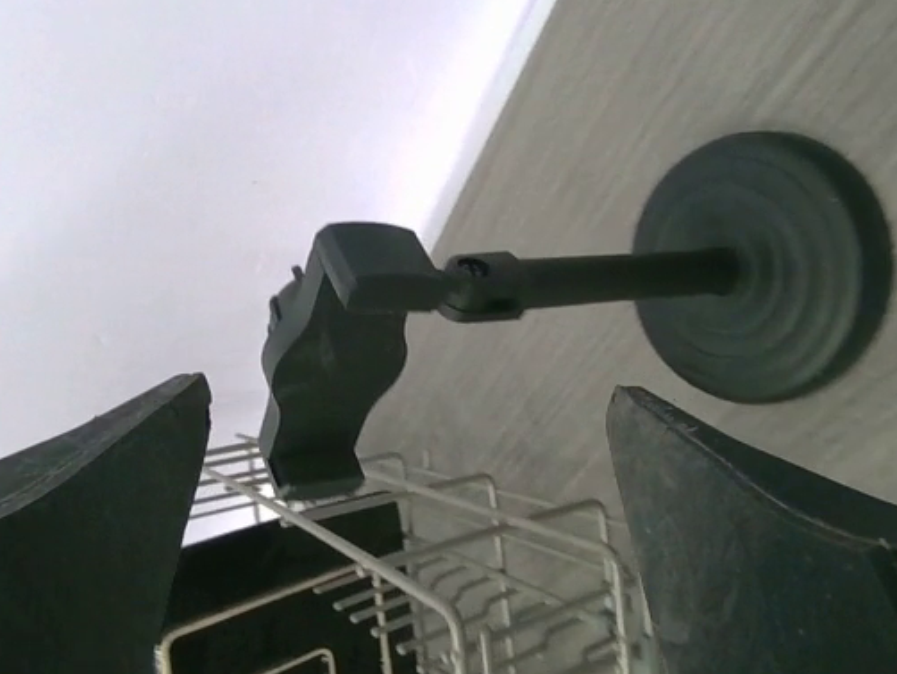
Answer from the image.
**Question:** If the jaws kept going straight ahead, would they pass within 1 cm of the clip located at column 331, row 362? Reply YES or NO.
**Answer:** NO.

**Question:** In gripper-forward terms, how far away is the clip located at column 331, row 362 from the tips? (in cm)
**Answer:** 2.1

